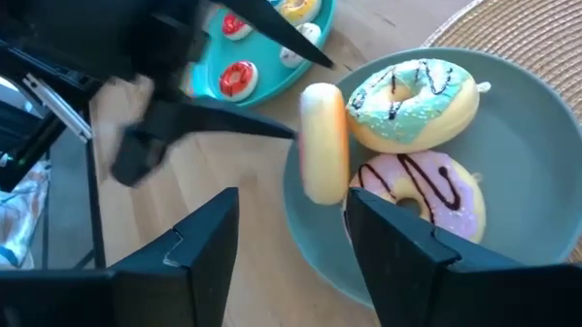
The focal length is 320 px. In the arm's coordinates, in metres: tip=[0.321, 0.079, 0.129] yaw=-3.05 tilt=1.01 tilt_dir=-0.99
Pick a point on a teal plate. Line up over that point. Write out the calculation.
Teal plate: at (518, 146)
Spot straight below the gripper: (413, 259)
Gap right in the picture ≈ 0.076 m
Gap up in the picture ≈ 0.057 m
Picture right, in the arm's axes = (cos(yaw), sin(yaw)) = (cos(-3.05), sin(-3.05)) = (-0.996, -0.091)
Picture up, in the arm's axes = (-sin(yaw), cos(yaw)) = (0.091, -0.996)
Move = gap right × picture right + gap up × picture up = 0.076 × (-0.996, -0.091) + 0.057 × (0.091, -0.996) = (-0.071, -0.064) m
Goal = tip + move = (0.321, 0.079) + (-0.071, -0.064) = (0.250, 0.015) m
Distance to move = √((-0.071)² + (-0.064)²) = 0.096 m
Lined up already (within 0.02 m)? 0.096 ≥ 0.02, so no
